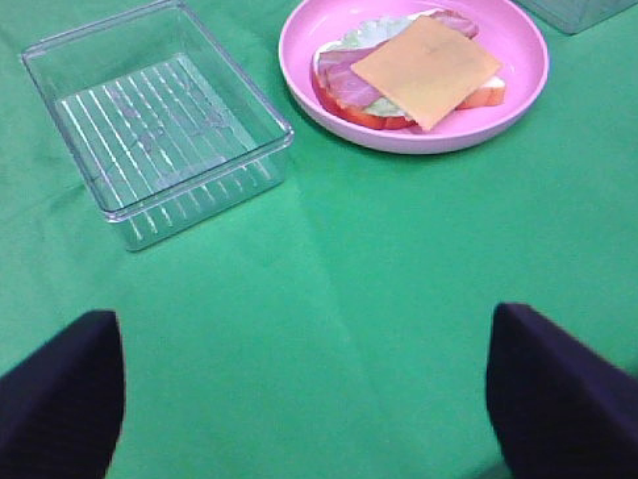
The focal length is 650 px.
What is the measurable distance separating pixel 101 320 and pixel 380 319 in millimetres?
305

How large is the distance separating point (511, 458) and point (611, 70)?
50.3 centimetres

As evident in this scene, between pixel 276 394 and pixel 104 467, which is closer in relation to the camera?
pixel 104 467

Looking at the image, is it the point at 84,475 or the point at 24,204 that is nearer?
the point at 84,475

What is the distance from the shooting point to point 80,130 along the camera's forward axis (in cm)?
49.5

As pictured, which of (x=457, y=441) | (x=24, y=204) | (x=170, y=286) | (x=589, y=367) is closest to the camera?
(x=589, y=367)

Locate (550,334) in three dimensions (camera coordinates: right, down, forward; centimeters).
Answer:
(3.7, 1.5, 10.6)

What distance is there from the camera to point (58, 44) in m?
0.487

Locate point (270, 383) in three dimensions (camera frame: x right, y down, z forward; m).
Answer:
(-0.028, 0.082, 0.380)

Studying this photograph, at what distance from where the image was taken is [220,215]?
0.449 m

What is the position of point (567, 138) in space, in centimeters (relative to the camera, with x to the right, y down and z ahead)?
(18.7, -7.6, 49.3)

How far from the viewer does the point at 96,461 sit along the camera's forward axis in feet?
0.357

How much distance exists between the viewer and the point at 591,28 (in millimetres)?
570

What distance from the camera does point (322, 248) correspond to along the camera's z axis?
17.07 inches

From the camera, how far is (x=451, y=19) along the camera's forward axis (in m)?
0.546

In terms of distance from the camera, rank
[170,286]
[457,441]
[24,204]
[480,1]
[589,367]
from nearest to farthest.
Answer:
[589,367] < [457,441] < [170,286] < [24,204] < [480,1]

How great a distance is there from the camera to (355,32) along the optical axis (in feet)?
1.726

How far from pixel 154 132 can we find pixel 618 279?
0.342 metres

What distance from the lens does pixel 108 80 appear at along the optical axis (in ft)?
1.735

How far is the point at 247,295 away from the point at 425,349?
0.113 metres

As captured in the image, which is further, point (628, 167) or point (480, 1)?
point (480, 1)

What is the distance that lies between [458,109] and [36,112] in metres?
0.334

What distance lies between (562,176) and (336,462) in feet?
0.849
